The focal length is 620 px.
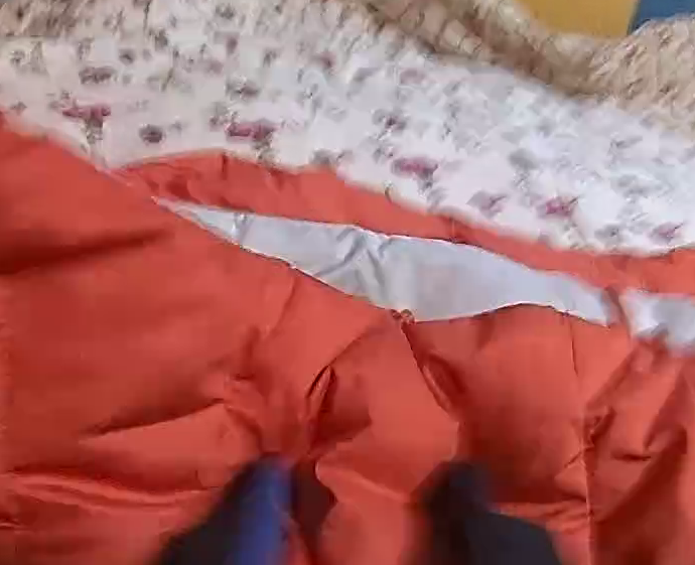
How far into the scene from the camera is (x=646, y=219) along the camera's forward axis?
41.1 centimetres

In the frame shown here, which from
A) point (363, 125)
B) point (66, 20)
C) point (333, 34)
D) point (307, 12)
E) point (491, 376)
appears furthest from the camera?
point (307, 12)

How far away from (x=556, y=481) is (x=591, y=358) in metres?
0.035

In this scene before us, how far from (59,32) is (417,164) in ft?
1.185

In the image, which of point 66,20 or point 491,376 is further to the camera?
point 66,20

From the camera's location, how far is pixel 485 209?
1.199 feet

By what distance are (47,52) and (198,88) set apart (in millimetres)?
117

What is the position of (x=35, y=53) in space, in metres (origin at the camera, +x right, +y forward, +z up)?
(-0.218, 0.377, 0.163)

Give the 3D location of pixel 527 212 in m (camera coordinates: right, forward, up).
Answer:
(0.111, 0.374, 0.045)

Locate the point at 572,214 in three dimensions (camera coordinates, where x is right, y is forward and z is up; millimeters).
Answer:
(146, 385, 46)

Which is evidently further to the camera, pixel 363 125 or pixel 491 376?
pixel 363 125

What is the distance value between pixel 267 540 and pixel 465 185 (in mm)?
316

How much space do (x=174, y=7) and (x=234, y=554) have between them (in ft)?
2.003

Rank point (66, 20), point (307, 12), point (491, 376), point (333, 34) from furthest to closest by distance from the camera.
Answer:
point (307, 12) > point (333, 34) > point (66, 20) > point (491, 376)

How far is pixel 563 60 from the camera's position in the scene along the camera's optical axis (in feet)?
3.002

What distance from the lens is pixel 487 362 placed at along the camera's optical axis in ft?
0.448

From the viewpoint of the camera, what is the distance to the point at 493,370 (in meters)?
0.136

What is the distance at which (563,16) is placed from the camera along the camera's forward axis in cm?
96.5

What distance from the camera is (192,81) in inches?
15.72

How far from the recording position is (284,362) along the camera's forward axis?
13.3 cm

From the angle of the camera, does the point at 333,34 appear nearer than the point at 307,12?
Yes

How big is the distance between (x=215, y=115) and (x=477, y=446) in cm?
30.6

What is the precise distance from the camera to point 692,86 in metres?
1.022
